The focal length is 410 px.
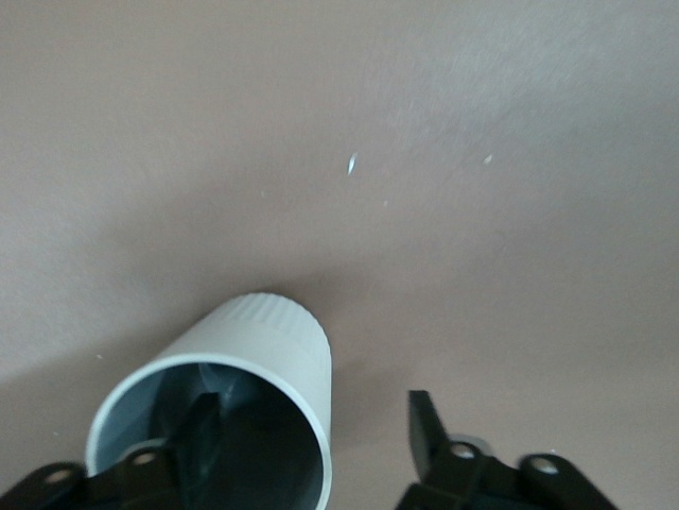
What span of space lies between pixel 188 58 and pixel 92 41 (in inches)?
1.94

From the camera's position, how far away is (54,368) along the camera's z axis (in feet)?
0.768

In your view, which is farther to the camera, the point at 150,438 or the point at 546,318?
the point at 546,318

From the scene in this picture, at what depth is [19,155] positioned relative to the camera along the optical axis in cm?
21.6

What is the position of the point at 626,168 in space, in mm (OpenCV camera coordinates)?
(147, -46, 210)

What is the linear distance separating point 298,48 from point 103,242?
5.75 inches

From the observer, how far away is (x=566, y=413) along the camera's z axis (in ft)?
0.760

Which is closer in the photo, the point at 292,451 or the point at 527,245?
the point at 292,451

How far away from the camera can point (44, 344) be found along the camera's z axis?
0.762ft

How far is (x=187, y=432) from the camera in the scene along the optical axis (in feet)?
0.407

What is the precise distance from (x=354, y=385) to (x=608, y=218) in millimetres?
163

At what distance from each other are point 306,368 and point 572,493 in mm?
92

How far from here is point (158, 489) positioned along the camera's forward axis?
0.301 feet

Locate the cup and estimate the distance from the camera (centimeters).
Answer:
[271,351], 15.0 centimeters

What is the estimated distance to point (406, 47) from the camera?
20.3 centimetres

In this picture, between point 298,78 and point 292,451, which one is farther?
point 298,78

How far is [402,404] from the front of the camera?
9.16 inches

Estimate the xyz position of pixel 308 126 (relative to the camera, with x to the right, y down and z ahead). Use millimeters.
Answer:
(-17, -66, 210)
